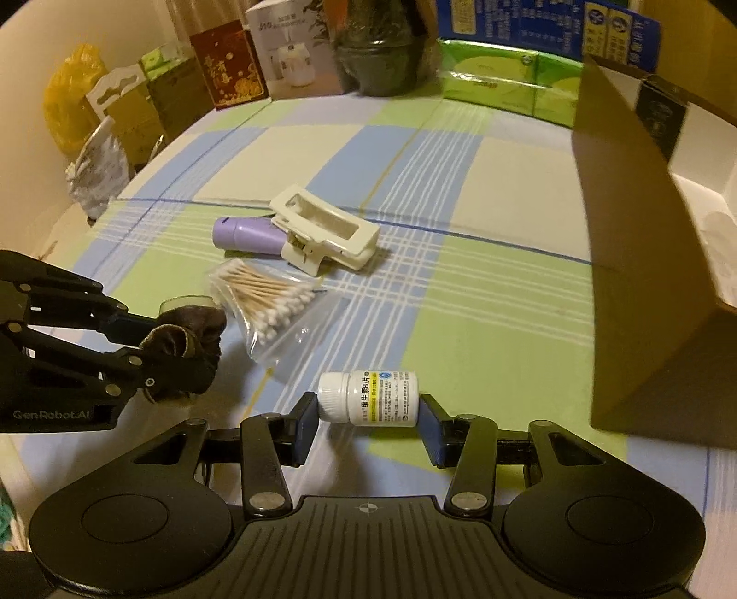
Operator: the surface at (200, 428) vs the surface at (459, 113), which is further away
Return JSON.
Robot: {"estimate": "surface at (459, 113)"}
Operator: how far away is the surface at (374, 208) from the camera in this shot
Answer in inches. Return JSON.
Robot: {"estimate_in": 11.0}
Operator: For the surface at (394, 303) and the surface at (440, 55), whose distance to the camera is larger? Return JSON.
Robot: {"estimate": "surface at (440, 55)"}
Operator: Work out how far the surface at (394, 303) is from the surface at (374, 208). Answer in inches. Return JSON.
Robot: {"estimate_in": 4.0}
Operator: Ranking the surface at (404, 232) and the surface at (514, 320) by distance from the camera, which comes out farther? Return JSON.
Robot: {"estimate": "surface at (404, 232)"}
